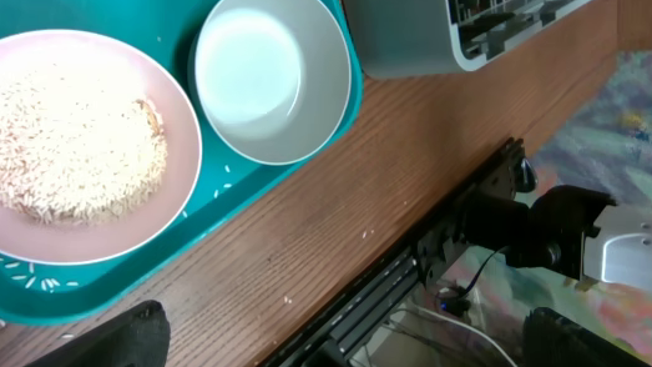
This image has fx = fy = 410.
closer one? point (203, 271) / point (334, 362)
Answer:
point (203, 271)
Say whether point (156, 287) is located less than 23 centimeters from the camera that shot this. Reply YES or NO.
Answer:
NO
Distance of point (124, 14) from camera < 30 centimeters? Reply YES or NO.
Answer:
YES
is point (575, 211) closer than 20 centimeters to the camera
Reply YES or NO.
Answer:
NO
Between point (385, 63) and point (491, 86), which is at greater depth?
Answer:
point (491, 86)
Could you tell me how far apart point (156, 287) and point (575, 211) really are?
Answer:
36.4 centimeters
